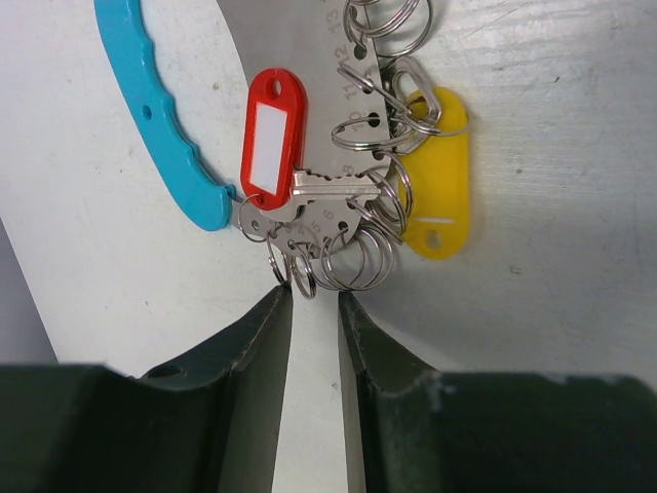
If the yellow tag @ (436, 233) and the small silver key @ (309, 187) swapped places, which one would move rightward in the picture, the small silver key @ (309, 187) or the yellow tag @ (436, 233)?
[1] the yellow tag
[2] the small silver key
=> 2
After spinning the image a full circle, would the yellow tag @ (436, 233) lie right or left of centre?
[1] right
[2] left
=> 1
